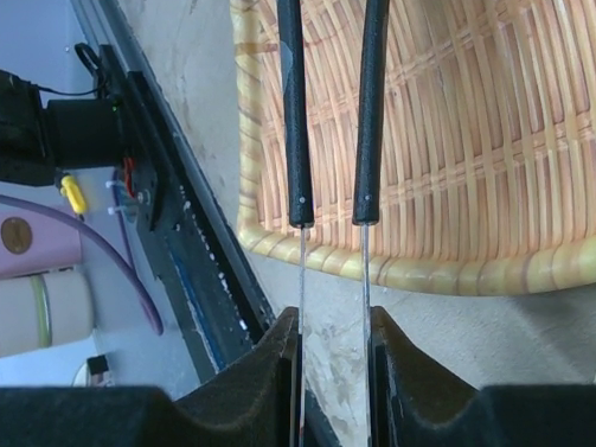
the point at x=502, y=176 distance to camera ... 128 millimetres
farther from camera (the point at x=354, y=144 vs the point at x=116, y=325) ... The point at x=116, y=325
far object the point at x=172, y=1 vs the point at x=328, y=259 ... The point at x=172, y=1
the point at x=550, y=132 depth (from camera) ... 116 millimetres
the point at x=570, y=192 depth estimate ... 111 millimetres
